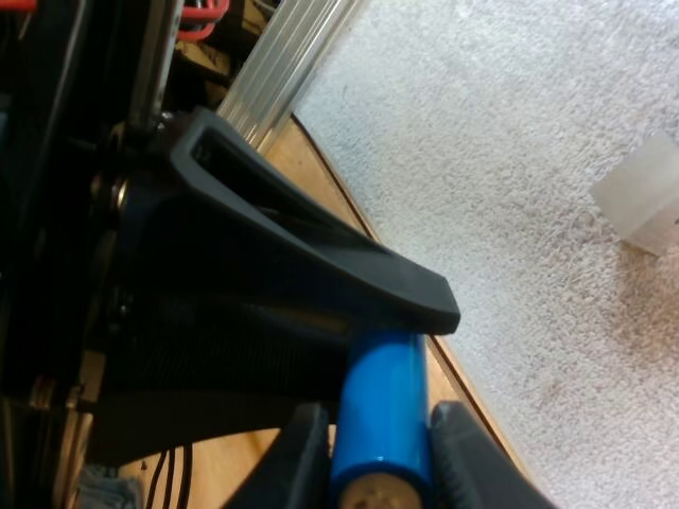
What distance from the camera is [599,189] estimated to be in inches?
11.39

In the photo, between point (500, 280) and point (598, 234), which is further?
point (500, 280)

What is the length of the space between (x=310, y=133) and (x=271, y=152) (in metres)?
0.058

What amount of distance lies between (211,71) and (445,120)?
6.923 feet

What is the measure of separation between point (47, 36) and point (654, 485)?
28.7cm

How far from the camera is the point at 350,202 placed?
47.3 centimetres

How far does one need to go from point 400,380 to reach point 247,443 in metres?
0.429

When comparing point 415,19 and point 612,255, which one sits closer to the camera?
point 612,255

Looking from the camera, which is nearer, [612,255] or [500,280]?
[612,255]

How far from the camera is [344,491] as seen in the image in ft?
0.321

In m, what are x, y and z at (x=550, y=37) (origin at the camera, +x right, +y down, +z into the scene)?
(0.113, -0.127, 0.364)

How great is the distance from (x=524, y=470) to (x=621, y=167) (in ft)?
0.515

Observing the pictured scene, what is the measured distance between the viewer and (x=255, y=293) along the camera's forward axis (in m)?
0.123

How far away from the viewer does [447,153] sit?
406 millimetres

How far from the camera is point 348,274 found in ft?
0.408

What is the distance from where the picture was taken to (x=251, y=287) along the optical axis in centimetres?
12.2

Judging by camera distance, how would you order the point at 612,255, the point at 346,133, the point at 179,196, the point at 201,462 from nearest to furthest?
the point at 179,196, the point at 612,255, the point at 346,133, the point at 201,462

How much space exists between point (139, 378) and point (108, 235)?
0.107 ft

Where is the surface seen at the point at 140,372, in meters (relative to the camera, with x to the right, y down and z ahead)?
(-0.043, 0.022, 0.134)

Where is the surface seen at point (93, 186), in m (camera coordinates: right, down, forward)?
(-0.045, -0.014, 0.117)

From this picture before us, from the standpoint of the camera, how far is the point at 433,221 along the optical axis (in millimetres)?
406

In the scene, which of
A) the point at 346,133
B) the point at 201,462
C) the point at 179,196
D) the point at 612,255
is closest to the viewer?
the point at 179,196

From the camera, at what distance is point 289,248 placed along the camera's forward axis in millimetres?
120
